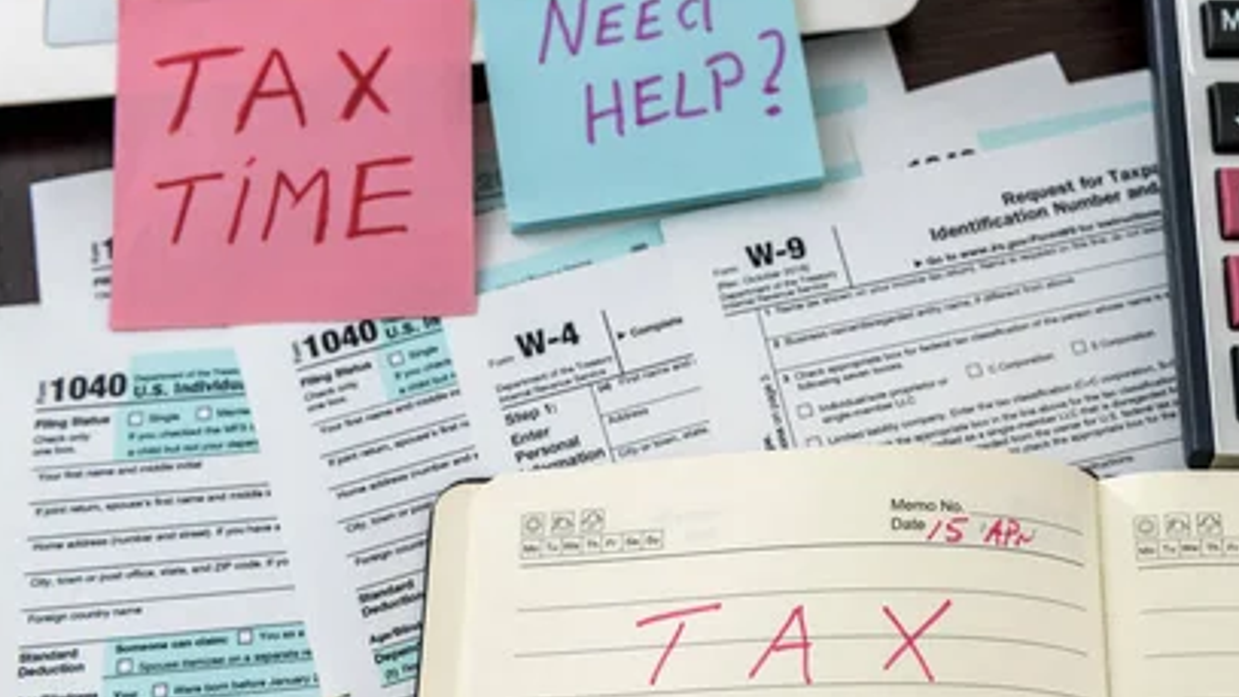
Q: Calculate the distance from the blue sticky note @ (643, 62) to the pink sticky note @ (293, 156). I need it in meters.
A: 0.082 m
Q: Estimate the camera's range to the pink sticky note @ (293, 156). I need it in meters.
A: 0.507 m
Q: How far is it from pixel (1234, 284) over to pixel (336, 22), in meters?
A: 0.212 m
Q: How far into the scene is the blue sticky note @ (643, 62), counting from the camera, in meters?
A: 0.514 m
